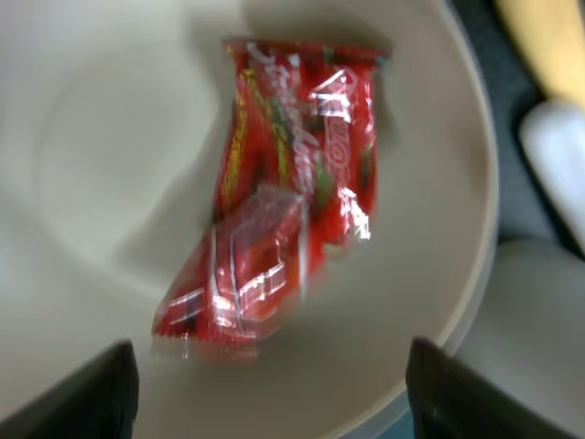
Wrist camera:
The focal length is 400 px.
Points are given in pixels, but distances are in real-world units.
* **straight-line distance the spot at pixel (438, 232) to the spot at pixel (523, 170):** 66 millimetres
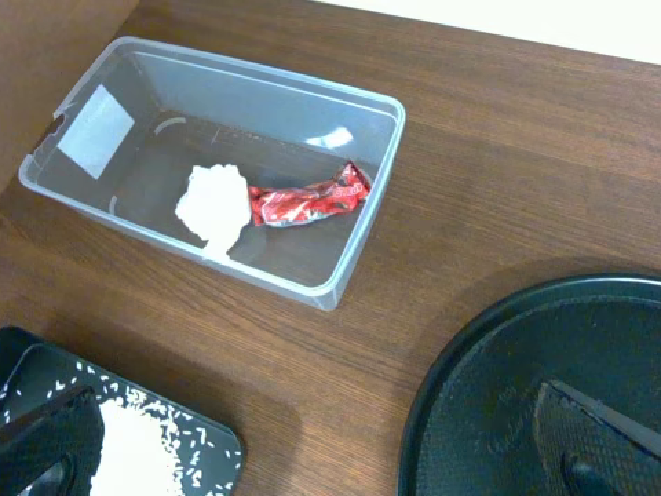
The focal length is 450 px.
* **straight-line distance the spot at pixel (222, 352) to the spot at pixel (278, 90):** 253 millimetres
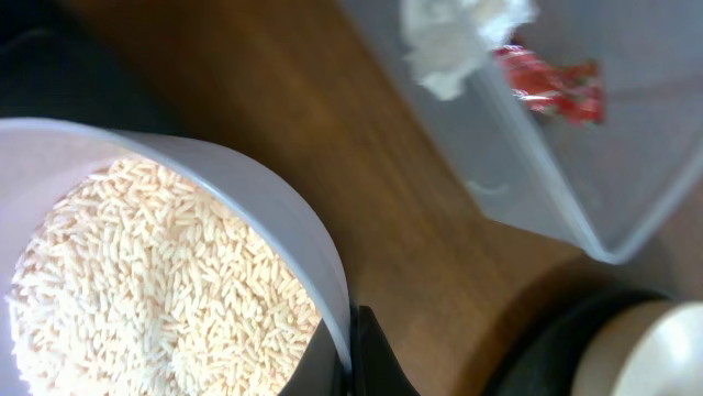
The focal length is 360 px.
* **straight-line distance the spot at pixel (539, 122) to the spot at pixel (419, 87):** 127 millimetres
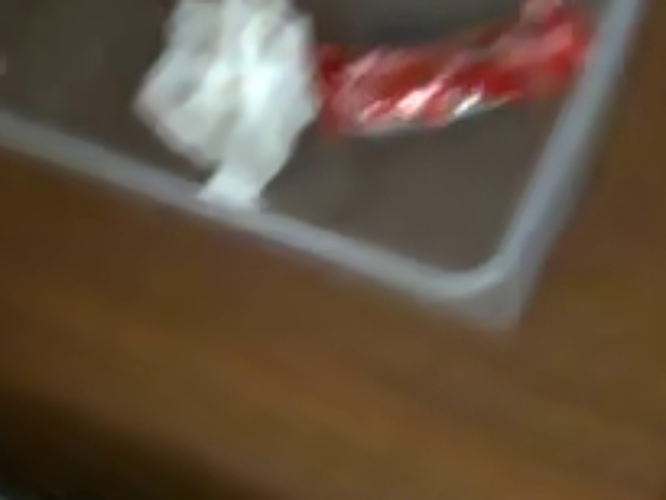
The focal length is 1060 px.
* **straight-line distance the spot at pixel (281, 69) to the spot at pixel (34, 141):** 96 millimetres
